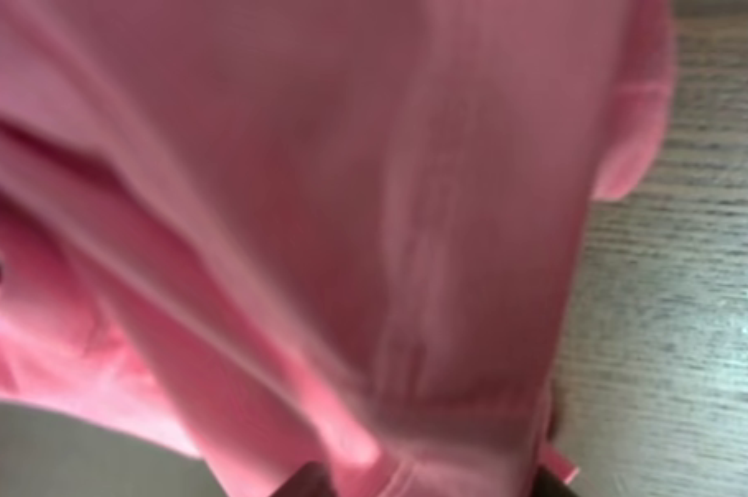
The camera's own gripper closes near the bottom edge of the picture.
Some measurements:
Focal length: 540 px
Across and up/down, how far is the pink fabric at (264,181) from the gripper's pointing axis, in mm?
Go 30 mm to the left and 49 mm up.
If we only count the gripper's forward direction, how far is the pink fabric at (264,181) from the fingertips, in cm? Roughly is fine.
I'd say 3 cm.
